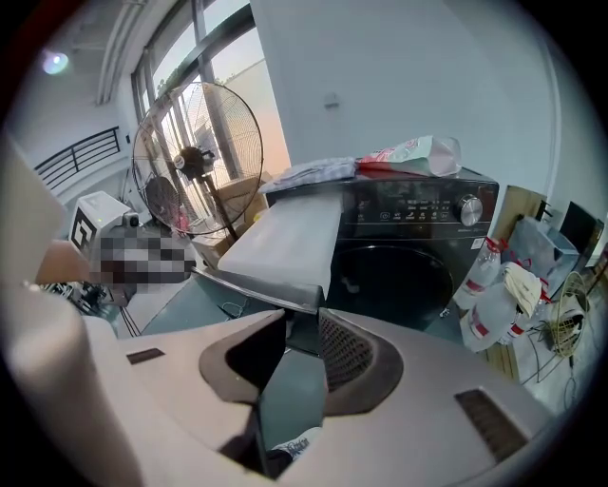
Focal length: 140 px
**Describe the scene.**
A fisheye view past a gripper's two jaws shows a dark front-loading washing machine against a pale wall, with cloth and a crumpled bag on top. A large round fan stands by tall windows on the left. On the right are big clear bottles, cables and assorted clutter.

**For this image, determine the depth of the dark washing machine at column 408, row 256. I need it in centimeters.**
29.4 centimetres

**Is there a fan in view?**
Yes, on the left.

**Looking at this photo, what's the depth of the point at column 208, row 167? I need it in centimeters.**
62.7 centimetres

**Estimate the distance from the camera to the point at column 369, row 140. I need it in centimeters.**
75.6 centimetres

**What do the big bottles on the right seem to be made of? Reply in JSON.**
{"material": "clear plastic"}

